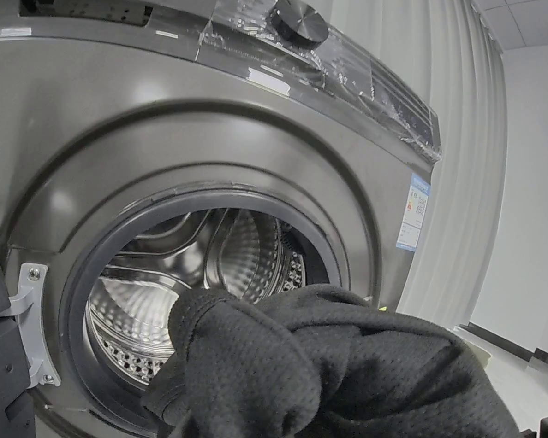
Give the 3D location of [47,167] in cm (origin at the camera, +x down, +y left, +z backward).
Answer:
(-4.7, 17.4, -13.9)

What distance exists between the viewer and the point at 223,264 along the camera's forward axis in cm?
54.4

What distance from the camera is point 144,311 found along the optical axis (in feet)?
1.462

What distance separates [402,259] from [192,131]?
350 mm

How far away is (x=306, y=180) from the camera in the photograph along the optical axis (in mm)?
258

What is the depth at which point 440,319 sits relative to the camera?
1424 millimetres

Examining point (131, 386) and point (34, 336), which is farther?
point (131, 386)

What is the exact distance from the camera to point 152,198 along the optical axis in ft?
0.601

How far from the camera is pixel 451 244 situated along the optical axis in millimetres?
1290

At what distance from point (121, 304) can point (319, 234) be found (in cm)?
43.6

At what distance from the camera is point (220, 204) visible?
21.2 centimetres

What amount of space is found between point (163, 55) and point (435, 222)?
1.370 metres

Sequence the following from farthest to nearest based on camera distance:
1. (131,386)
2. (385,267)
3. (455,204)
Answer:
(455,204), (385,267), (131,386)

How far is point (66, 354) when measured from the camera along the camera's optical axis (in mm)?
156

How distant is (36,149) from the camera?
0.432 ft

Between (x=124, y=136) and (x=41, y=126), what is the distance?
0.070 m

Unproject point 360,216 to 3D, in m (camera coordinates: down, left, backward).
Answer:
(-0.004, -0.110, -0.302)

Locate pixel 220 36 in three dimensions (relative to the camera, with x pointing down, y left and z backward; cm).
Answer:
(-16.3, 4.3, -18.3)

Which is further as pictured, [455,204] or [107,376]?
[455,204]

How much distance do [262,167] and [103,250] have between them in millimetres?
163

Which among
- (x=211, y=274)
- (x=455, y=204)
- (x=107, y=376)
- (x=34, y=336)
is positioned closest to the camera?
(x=34, y=336)

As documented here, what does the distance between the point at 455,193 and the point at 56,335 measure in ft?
5.469
